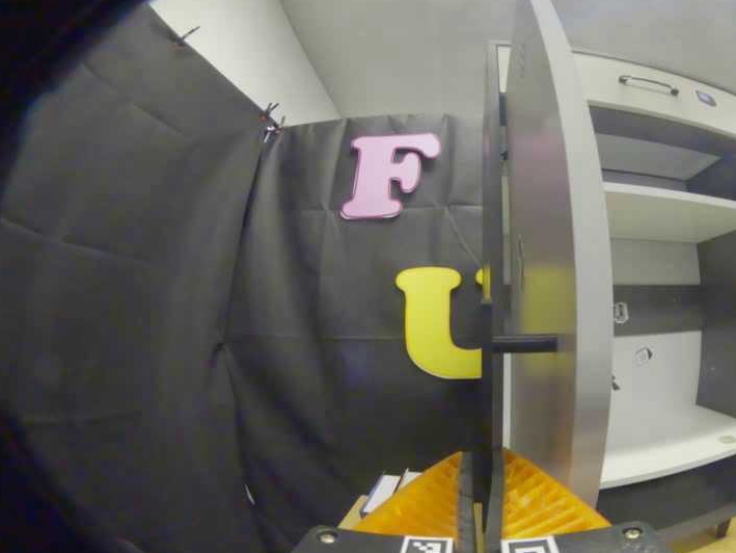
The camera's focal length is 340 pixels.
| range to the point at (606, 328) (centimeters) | 9.4 |
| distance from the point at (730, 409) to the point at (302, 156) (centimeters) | 110.8 |
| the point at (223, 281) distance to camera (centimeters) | 84.6 |
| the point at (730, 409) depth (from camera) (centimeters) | 19.8 |
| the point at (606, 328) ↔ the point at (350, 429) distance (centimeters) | 71.8 |
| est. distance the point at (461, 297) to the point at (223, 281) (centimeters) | 61.9 |
